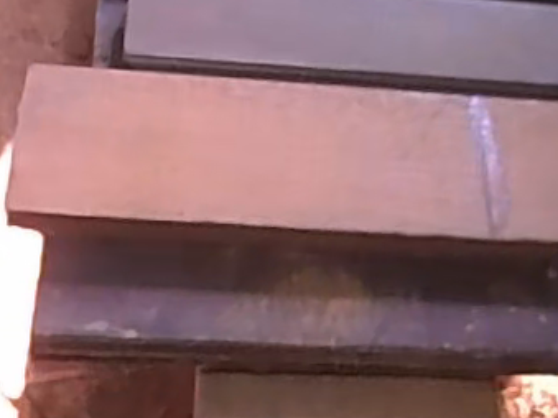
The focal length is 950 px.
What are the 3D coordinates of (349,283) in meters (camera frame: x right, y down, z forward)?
(0.047, 0.049, 0.626)

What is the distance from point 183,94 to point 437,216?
0.18 meters

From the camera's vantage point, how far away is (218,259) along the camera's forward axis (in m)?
0.62

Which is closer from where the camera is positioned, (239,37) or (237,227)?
(237,227)

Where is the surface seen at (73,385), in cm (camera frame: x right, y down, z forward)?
(-28.2, 24.3, 131.3)

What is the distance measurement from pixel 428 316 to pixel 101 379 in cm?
79.8

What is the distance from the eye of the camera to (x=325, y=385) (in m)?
0.63

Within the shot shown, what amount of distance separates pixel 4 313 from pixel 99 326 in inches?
32.41

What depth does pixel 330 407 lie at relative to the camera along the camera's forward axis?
0.63 metres

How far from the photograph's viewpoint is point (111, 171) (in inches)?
23.24

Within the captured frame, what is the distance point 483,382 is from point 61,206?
0.31 metres

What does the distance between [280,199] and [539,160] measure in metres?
0.18

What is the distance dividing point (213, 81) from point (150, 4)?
7.6 cm

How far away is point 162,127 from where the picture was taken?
614mm

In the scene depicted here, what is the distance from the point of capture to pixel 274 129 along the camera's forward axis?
2.061 feet

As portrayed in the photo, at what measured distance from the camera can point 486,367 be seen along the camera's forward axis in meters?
0.62

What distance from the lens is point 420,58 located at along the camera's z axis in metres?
0.67

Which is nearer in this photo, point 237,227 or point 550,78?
point 237,227

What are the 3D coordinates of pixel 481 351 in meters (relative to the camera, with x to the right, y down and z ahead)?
(0.131, 0.092, 0.616)

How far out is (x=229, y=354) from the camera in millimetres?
602
